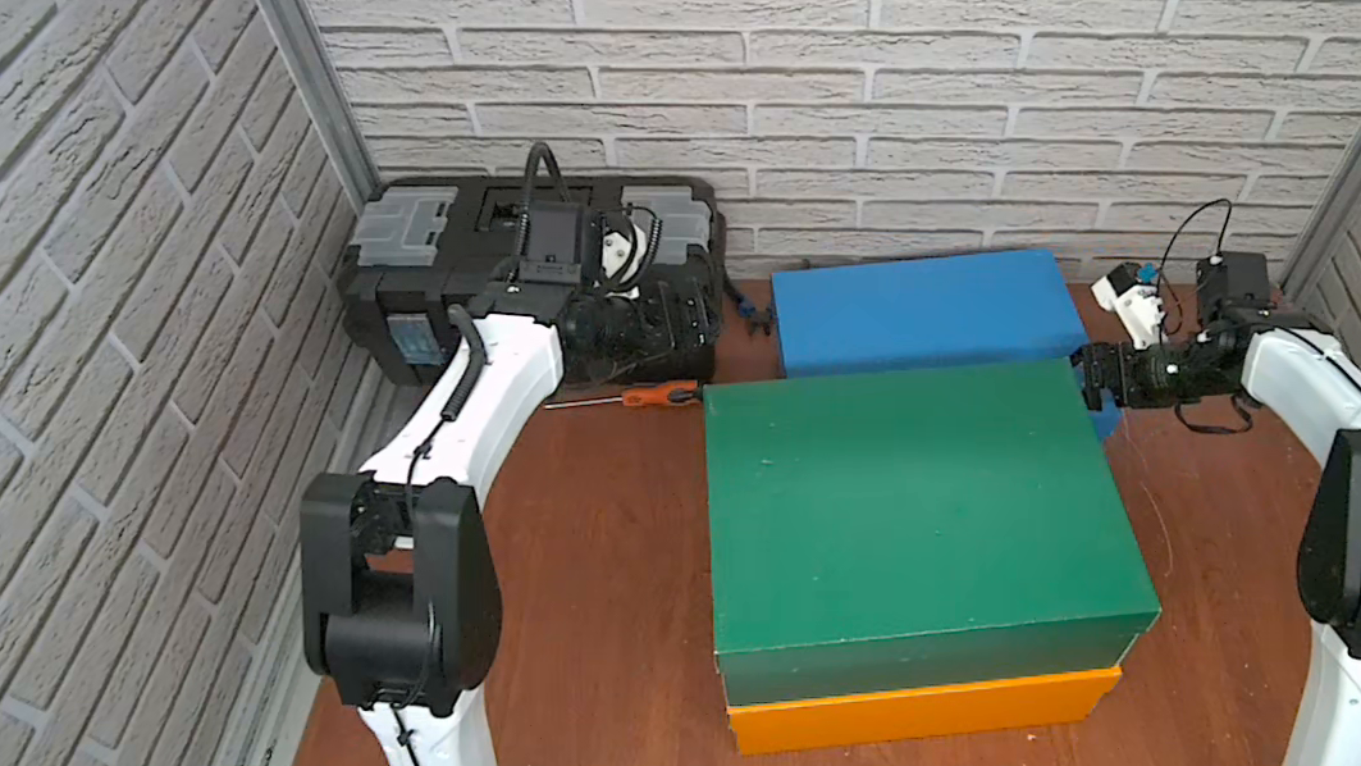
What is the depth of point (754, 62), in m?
1.026
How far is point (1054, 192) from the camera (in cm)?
117.1
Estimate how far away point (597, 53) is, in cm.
101.9
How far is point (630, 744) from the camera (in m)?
0.861
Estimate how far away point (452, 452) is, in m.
0.545
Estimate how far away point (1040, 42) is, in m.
1.009
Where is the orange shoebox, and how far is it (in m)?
(1001, 703), 0.782 m
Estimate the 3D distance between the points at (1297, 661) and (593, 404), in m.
0.794
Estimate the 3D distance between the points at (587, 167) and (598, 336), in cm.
46.1
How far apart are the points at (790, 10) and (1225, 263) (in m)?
0.507
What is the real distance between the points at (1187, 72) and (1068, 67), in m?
0.134
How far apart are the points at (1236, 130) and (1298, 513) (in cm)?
44.8
